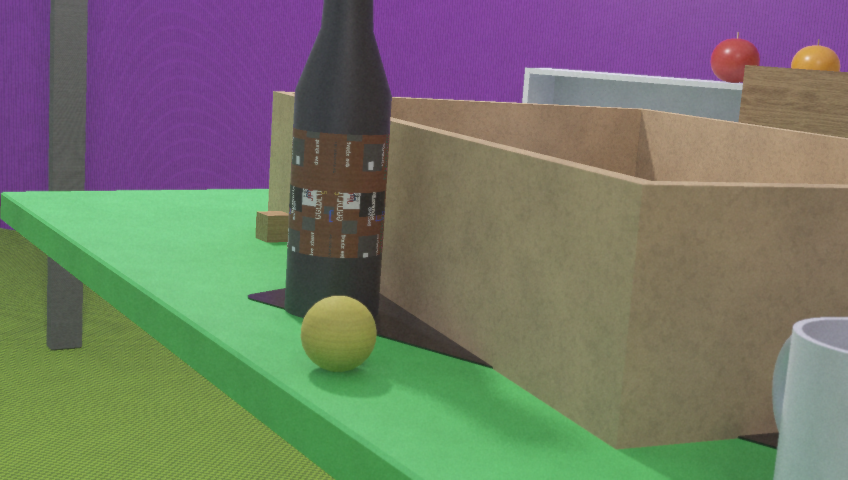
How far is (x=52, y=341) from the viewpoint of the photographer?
2.77 meters

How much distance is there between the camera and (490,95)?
3.46 metres

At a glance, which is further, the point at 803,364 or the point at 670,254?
the point at 670,254

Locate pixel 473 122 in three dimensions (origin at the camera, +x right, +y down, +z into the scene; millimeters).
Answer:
(48, -114, 1101)

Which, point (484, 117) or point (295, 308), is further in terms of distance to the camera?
point (484, 117)

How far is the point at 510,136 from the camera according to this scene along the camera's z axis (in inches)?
44.05

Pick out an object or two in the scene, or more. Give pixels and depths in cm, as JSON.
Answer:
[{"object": "ball", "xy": [338, 333], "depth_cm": 57.7}]

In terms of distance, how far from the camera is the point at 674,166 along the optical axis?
3.672 feet

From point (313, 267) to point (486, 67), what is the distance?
2.82 m

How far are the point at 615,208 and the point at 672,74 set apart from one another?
9.290ft

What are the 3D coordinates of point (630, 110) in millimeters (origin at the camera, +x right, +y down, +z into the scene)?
(212, -133, 1167)

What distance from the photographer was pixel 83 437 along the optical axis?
87.36 inches

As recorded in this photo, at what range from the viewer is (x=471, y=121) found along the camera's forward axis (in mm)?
1099

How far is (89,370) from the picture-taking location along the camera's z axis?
2643 millimetres

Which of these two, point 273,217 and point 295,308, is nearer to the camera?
point 295,308

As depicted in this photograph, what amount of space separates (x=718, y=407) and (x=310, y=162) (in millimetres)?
286

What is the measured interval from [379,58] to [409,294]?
15.3 centimetres

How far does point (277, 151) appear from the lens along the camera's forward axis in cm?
101.9
